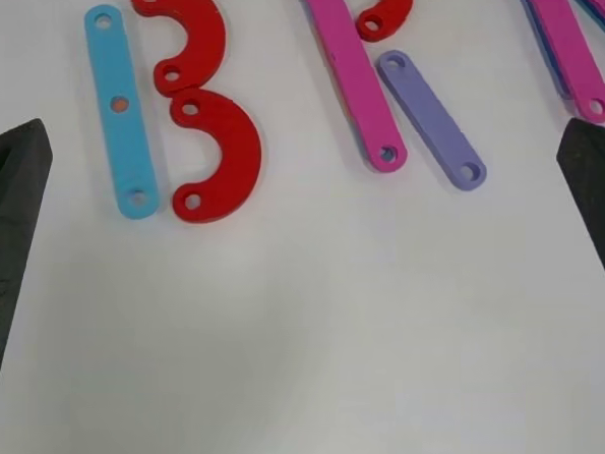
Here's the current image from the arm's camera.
> Estimate depth: the point at (358, 132). Measure in inches. A rough figure will do.
13
> Estimate depth: the point at (142, 239). Measure in inches. A rough figure will do.
12
> Estimate depth: the point at (67, 91). Measure in inches. A rough figure will do.
13
> Estimate depth: the point at (579, 234). Measure in inches. A rough figure will do.
14
> Estimate depth: the point at (594, 185). Measure in inches. A rough figure will do.
4
